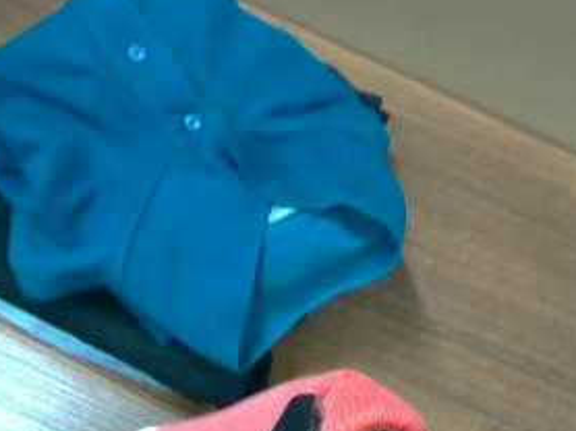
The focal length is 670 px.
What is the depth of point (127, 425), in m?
0.412
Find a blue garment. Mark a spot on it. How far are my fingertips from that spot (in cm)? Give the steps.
Where the fingertips would meet: pixel (332, 427), depth: about 9.5 cm
Blue garment: pixel (160, 119), depth: about 42.9 cm
Ahead = object depth - fingertip depth = 42.9 - 9.5 = 33.4 cm
Right of the fingertips: about -11.3 cm
Down from the fingertips: about -7.9 cm
Straight-line distance = sqrt(ahead^2 + right^2 + down^2) = sqrt(33.4^2 + (-11.3)^2 + (-7.9)^2) = 36.1 cm
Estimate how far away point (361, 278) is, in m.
0.413
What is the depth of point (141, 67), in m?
0.435
